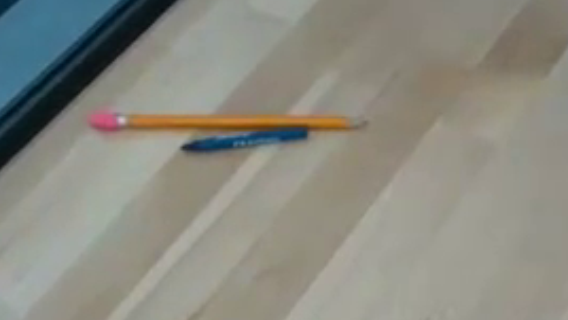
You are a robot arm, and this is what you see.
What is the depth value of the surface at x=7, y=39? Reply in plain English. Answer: About 1971 mm from the camera.
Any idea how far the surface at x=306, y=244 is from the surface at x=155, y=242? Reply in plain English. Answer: Just about 100 mm.
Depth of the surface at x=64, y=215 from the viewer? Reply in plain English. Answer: 493 mm.
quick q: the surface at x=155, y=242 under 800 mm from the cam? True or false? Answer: true
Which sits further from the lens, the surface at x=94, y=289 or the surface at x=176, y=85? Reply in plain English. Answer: That's the surface at x=176, y=85.
